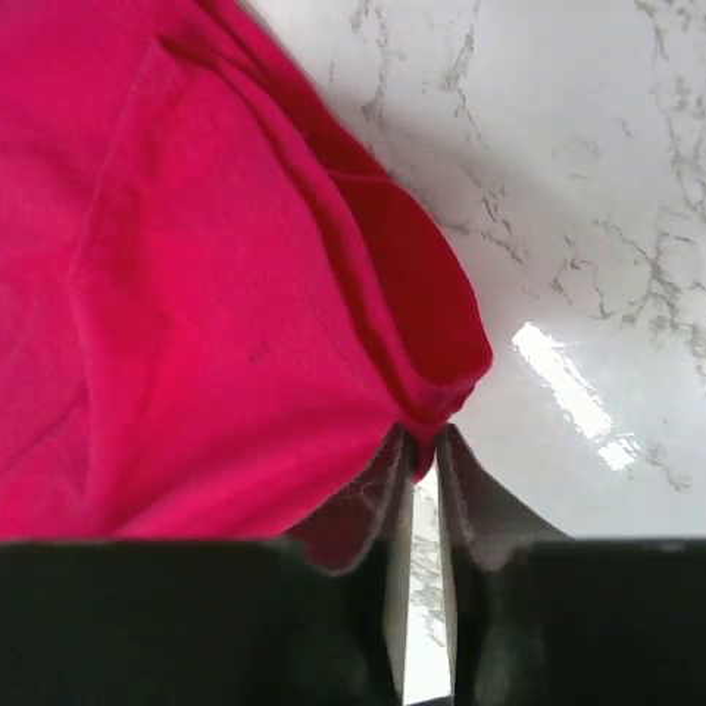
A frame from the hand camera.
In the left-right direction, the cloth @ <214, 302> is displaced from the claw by 8.0 cm left.
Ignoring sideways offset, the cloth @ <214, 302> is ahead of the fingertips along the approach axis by 7.6 cm.
